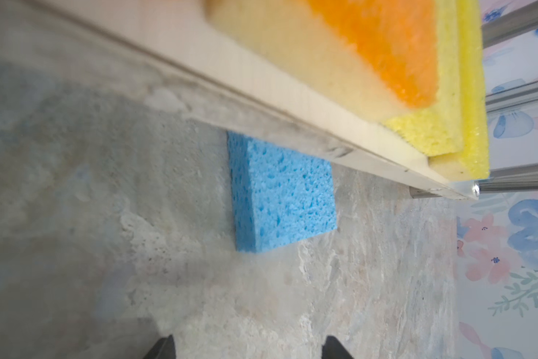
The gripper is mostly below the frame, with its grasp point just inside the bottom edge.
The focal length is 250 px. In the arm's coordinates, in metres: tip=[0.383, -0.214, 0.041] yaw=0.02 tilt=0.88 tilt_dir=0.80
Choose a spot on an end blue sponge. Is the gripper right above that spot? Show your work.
End blue sponge: at (284, 208)
Going straight down, the gripper lands at: (205, 330)
Error right in the image ~ 0.039 m
Error up in the image ~ 0.055 m
Image right, in the arm's axes = (cos(yaw), sin(yaw)) = (cos(0.02), sin(0.02)) = (1.000, 0.020)
Image up, in the arm's axes = (-sin(yaw), cos(yaw)) = (-0.020, 1.000)
Move = error right * image right + error up * image up = 0.039 * (1.000, 0.020) + 0.055 * (-0.020, 1.000) = (0.038, 0.056) m
New position = tip + move = (0.383, -0.214) + (0.038, 0.056) = (0.421, -0.158) m
Length of the move = sqrt(0.038**2 + 0.056**2) = 0.068 m
Lined up (within 0.02 m)? 0.068 >= 0.02, so no
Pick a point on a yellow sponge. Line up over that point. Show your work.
Yellow sponge: at (462, 165)
Going straight down, the gripper lands at: (205, 330)
Error right in the image ~ 0.122 m
Error up in the image ~ 0.079 m
Image right, in the arm's axes = (cos(yaw), sin(yaw)) = (cos(0.02), sin(0.02)) = (1.000, 0.020)
Image up, in the arm's axes = (-sin(yaw), cos(yaw)) = (-0.020, 1.000)
Move = error right * image right + error up * image up = 0.122 * (1.000, 0.020) + 0.079 * (-0.020, 1.000) = (0.120, 0.081) m
New position = tip + move = (0.383, -0.214) + (0.120, 0.081) = (0.503, -0.133) m
Length of the move = sqrt(0.120**2 + 0.081**2) = 0.145 m
Lined up before the move (within 0.02 m)? 0.145 >= 0.02, so no
